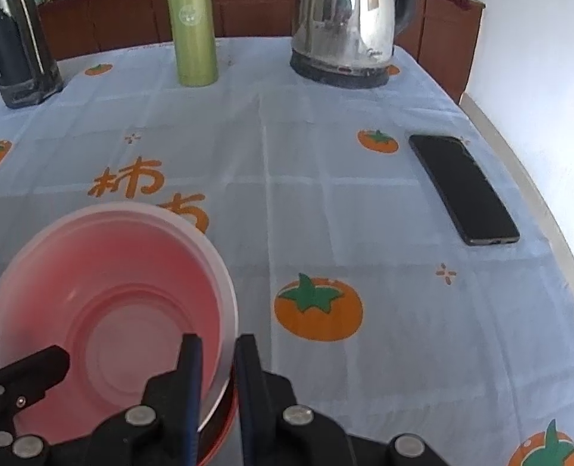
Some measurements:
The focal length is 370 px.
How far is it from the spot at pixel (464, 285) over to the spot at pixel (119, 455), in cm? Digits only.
28.3

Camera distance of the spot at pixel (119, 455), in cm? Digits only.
5.7

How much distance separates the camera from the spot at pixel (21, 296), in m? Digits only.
0.133

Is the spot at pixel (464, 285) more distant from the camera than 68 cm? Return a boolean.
False

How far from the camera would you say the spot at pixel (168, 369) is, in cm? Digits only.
15.7

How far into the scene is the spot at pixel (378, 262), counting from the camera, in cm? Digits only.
28.5

